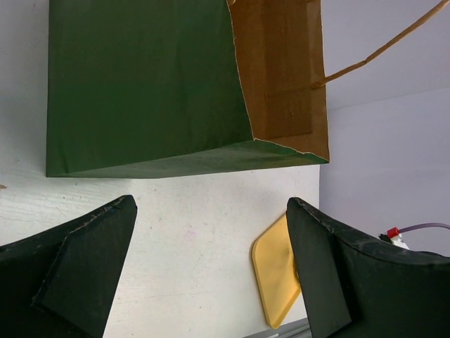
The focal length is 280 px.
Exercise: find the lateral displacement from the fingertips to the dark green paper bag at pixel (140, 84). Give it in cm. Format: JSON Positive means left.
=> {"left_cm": 4.8}
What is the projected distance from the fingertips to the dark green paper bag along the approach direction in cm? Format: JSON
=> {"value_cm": 8.0}
